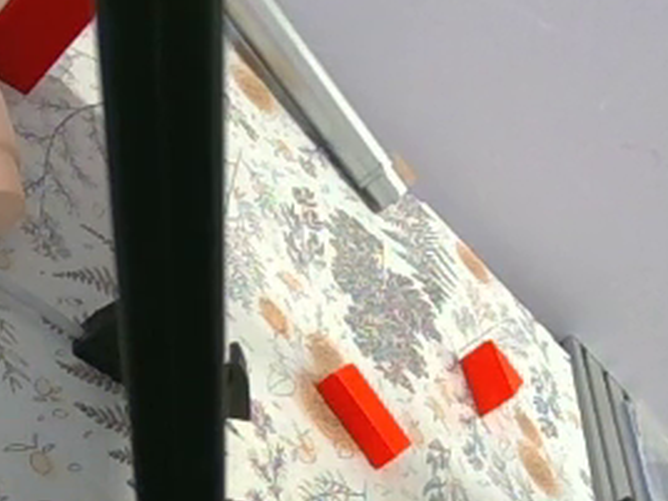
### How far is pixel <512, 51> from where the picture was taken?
83.6 centimeters or so.

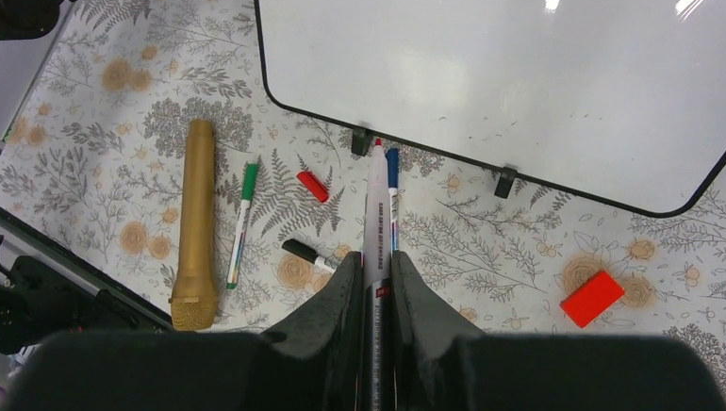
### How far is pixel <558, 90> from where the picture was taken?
31.7 centimeters or so.

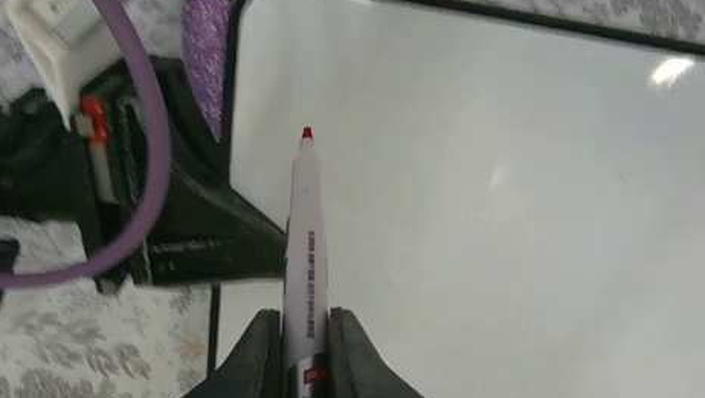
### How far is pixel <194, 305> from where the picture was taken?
45.4 centimeters or so.

